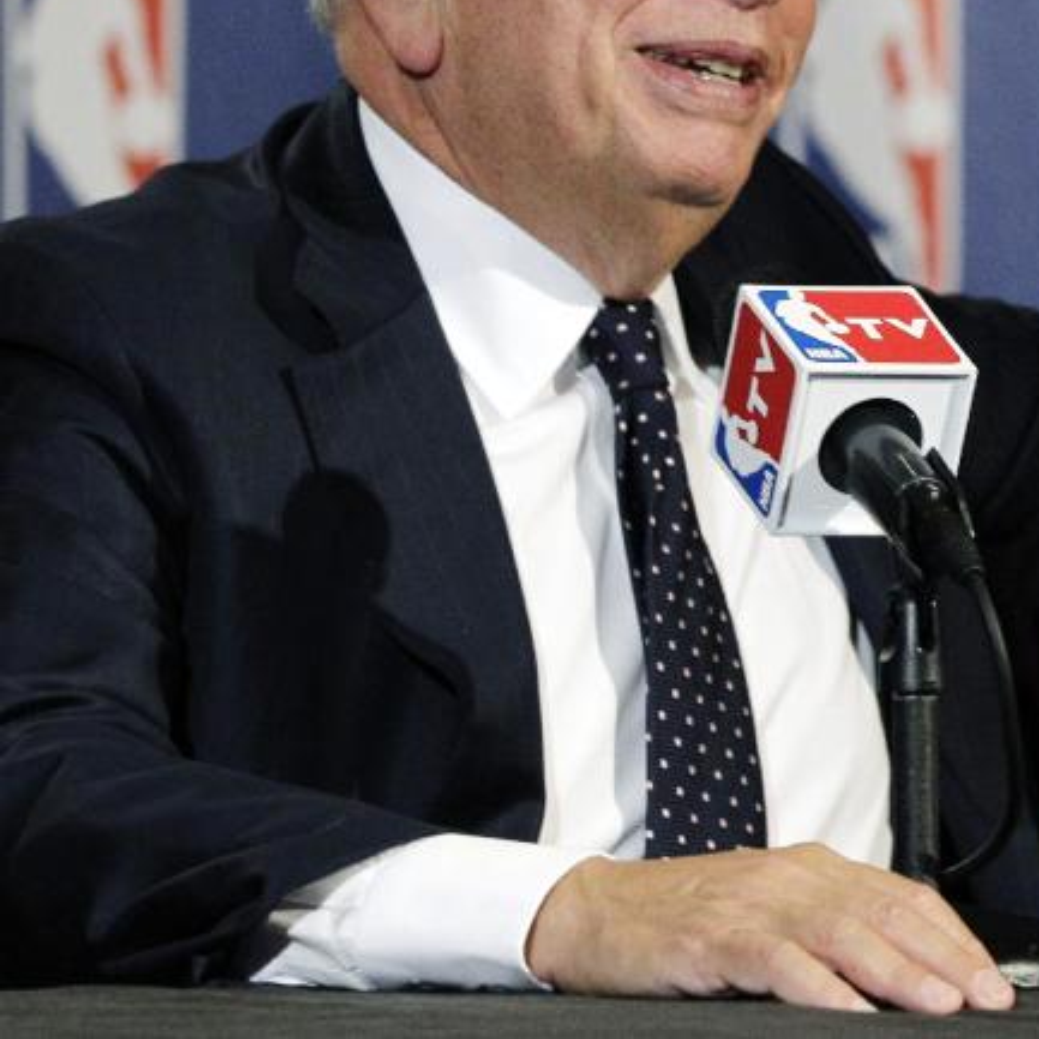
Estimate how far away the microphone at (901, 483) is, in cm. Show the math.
Edge pixels: (834, 422), (984, 573)
Actual size parallel to the image plane ≈ 7.5 cm
Size in the image = √((984 − 834)² + (573 − 422)²) = 213 px
Focal length ≈ 15670 px
Depth = focal length × actual size / size in the image = 15670 × 7.5 / 213 = 551.8 cm
